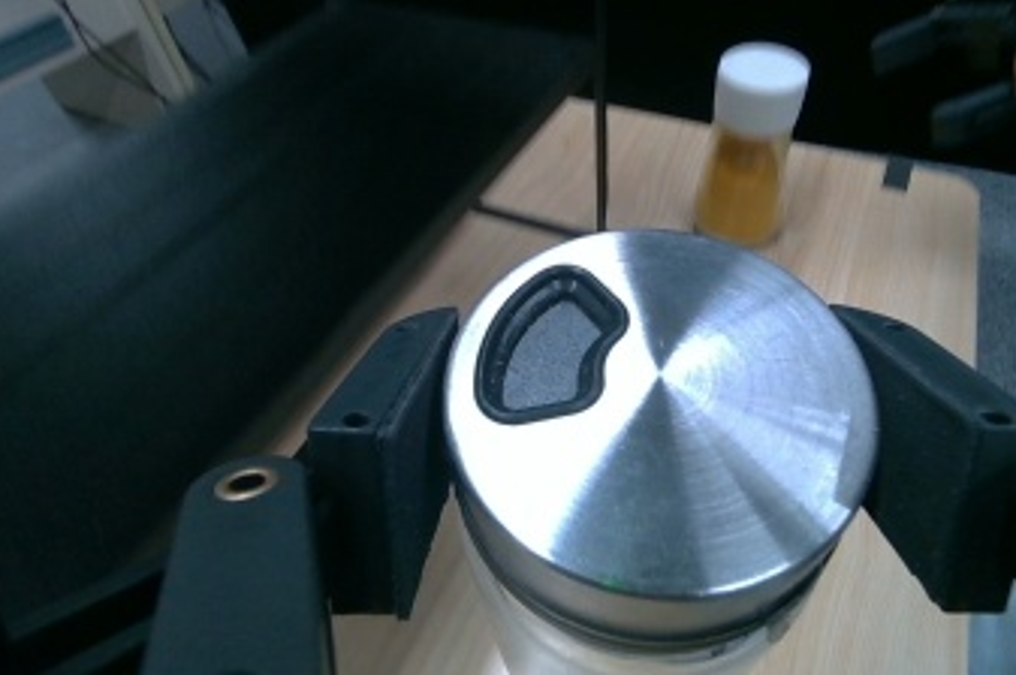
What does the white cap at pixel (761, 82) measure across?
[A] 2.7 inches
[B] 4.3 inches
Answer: A
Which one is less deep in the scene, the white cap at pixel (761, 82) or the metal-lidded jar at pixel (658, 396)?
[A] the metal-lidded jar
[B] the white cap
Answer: A
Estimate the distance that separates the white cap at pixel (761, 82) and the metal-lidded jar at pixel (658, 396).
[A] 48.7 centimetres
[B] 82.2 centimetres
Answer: A
